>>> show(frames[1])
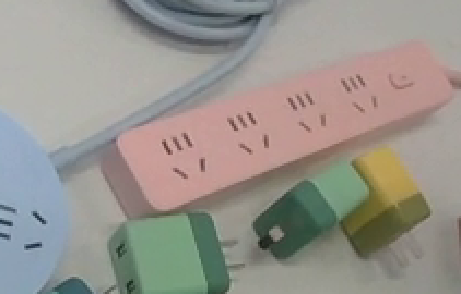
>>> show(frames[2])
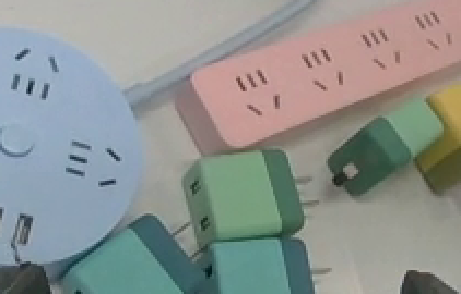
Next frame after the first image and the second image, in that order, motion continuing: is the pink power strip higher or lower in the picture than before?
Higher.

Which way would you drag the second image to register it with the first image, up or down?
Down.

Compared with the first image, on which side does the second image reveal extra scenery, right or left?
Left.

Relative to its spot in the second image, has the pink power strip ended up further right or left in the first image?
Left.

